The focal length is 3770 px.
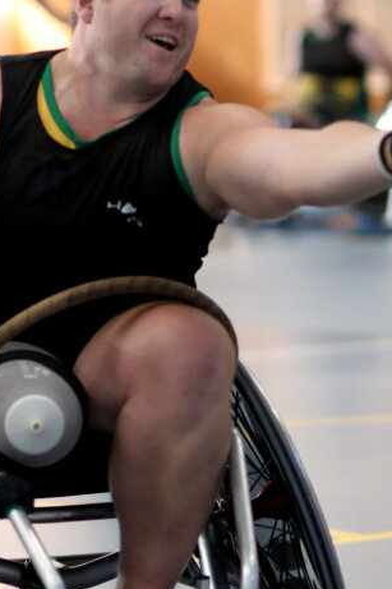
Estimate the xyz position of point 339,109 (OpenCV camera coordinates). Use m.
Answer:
(0.95, -1.23, 25.12)

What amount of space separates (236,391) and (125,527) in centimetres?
70

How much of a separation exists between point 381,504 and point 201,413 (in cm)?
358

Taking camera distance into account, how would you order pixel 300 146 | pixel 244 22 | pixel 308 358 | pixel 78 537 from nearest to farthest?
pixel 300 146
pixel 78 537
pixel 308 358
pixel 244 22

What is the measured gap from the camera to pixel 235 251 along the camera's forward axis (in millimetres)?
22794

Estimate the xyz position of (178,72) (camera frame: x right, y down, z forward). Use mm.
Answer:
(-28, -342, 5811)

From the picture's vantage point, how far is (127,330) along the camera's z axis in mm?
5546

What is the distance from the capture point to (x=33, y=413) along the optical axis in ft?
17.5

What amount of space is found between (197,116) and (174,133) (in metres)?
0.05

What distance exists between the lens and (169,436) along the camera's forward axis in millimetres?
5396

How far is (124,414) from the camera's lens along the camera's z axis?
5.43 m

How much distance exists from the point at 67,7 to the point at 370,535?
30.7 meters

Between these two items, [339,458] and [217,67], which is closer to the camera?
[339,458]

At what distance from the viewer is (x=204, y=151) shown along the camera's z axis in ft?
18.5

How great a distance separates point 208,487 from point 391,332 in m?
9.50

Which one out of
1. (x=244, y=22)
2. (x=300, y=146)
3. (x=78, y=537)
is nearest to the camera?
(x=300, y=146)

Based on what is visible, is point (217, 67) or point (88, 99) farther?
point (217, 67)

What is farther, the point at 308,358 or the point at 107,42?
the point at 308,358

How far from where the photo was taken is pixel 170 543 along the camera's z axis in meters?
5.48

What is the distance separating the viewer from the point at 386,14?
34951 millimetres

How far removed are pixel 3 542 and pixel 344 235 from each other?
15898 millimetres

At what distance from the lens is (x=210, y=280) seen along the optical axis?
1935 cm

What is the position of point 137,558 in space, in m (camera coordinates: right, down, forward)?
(-0.09, 0.39, 5.51)
